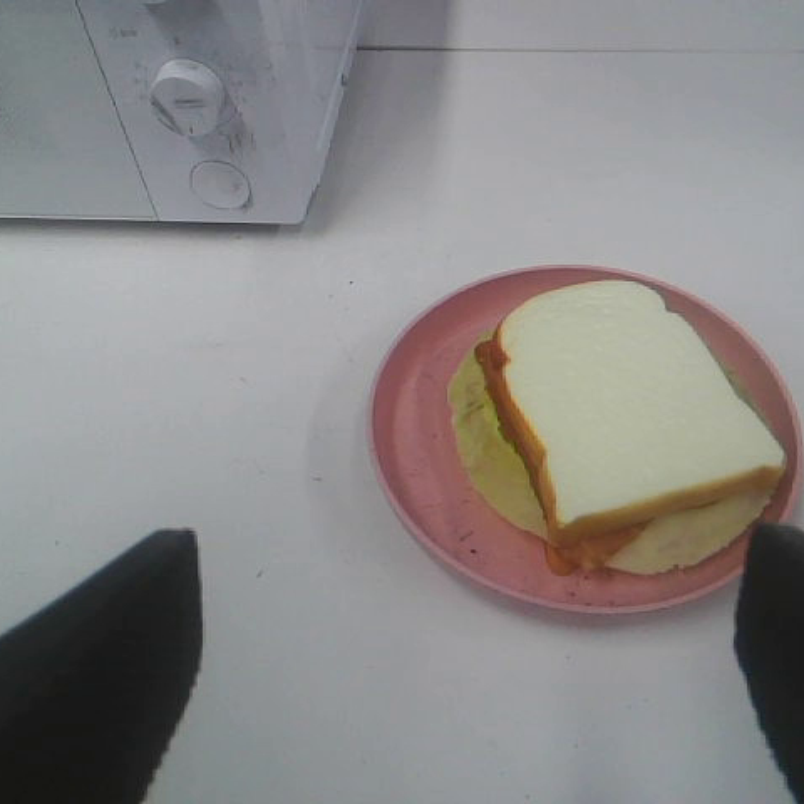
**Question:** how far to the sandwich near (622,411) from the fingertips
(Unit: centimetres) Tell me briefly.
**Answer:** The fingertips are 27.2 centimetres from the sandwich near (622,411).

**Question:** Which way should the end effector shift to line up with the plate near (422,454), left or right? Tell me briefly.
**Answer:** Easy: left.

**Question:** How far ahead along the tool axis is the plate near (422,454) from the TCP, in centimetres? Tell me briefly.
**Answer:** 28.1 centimetres or so.

